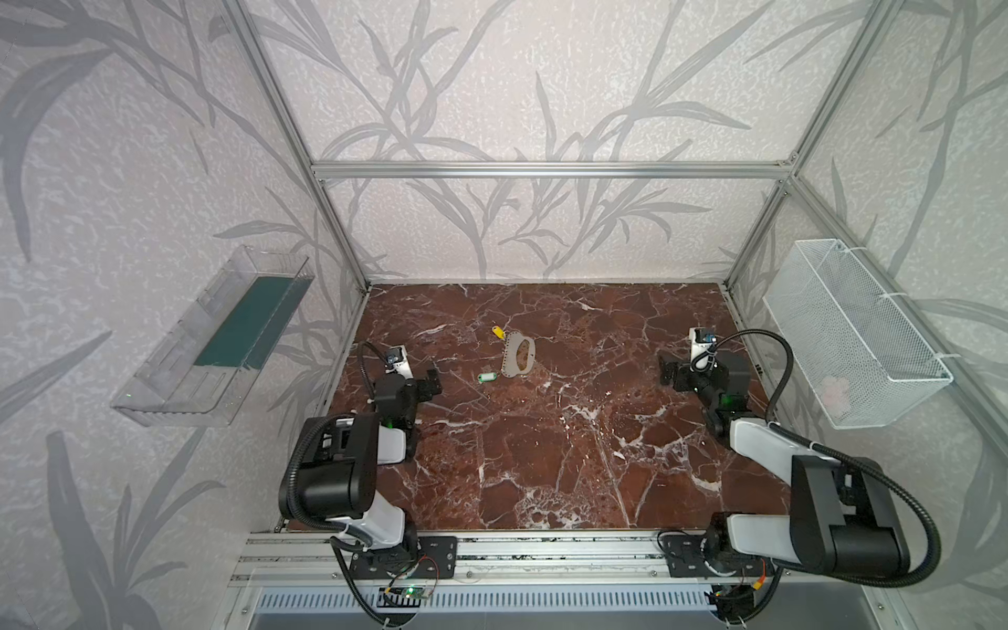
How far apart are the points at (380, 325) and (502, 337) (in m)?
0.359
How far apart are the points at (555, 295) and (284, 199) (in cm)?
74.9
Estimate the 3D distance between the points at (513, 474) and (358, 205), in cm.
81.1
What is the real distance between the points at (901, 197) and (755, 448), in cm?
55.8
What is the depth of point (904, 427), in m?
0.710
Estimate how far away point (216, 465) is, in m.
0.704
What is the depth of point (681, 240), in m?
1.172
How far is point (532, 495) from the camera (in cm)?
83.2
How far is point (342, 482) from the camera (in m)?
0.455
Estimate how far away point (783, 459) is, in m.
0.525
